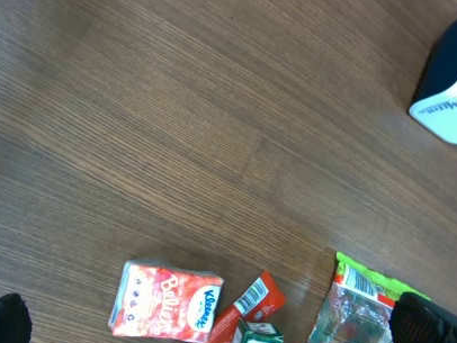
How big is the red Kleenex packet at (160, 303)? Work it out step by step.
Physical size ≈ 7.2 cm
Endpoints: (117, 297), (214, 312)
Apparent size = sqrt((214 - 117)^2 + (312 - 297)^2) = 98 px
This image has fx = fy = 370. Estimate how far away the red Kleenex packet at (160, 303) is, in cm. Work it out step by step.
Distance from the camera = focal length * physical size / apparent size = 370 * 7.2 / 98 = 27.2 cm
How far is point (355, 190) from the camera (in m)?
0.359
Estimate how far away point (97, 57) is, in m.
0.273
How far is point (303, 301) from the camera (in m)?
0.340
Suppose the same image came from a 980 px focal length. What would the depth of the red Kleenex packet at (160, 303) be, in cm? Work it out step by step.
Distance from the camera = focal length * physical size / apparent size = 980 * 7.2 / 98 = 72.0 cm
